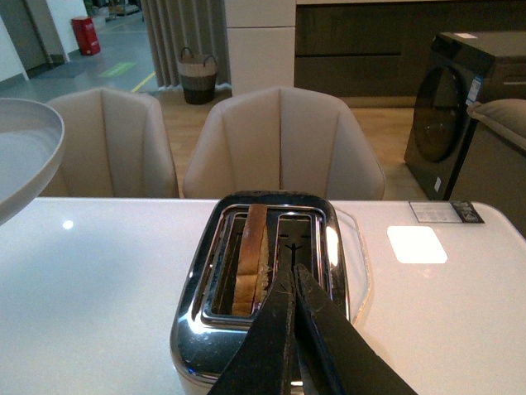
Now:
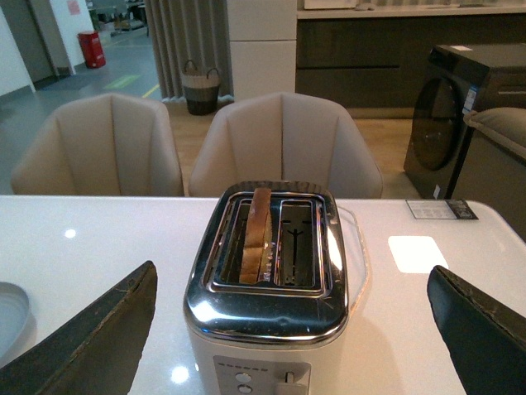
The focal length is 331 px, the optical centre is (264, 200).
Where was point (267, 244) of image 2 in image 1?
[262, 268]
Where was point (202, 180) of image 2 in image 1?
[196, 179]
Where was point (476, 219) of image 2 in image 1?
[482, 222]
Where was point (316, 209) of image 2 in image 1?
[315, 225]
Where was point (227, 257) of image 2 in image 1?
[219, 281]
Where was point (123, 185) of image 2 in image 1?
[116, 183]
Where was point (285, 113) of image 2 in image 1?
[283, 109]
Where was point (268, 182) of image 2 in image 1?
[264, 192]
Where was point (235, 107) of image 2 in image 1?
[231, 102]
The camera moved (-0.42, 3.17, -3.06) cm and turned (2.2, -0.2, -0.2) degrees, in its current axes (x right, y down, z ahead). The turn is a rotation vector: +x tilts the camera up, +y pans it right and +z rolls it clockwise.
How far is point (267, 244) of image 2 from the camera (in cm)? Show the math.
In image 1: (262, 268)
Lens distortion: small
With the camera's turn undone = (262, 268) rotated by (-2.2, 0.2, 0.2) degrees = (263, 281)
Shift in y = 281 - 244 = 37 px
Pixels from centre = 281 - 200 = 81 px
Depth = (focal length · move down - pixels from centre · move ahead) / shift = (331 · 3.17 - 81 · (-3.06)) / 37 = (1049.27 - (-247.86)) / 37 = 1297.13 / 37 = 35.1 cm
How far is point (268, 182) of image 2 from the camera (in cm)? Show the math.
In image 1: (264, 192)
Lens distortion: small
With the camera's turn undone = (264, 192) rotated by (-2.2, 0.2, 0.2) degrees = (265, 205)
Shift in y = 205 - 182 = 23 px
Pixels from centre = 205 - 200 = 5 px
Depth = (focal length · move down - pixels from centre · move ahead) / shift = (331 · 3.17 - 5 · (-3.06)) / 23 = (1049.27 - (-15.3)) / 23 = 1064.57 / 23 = 46.3 cm
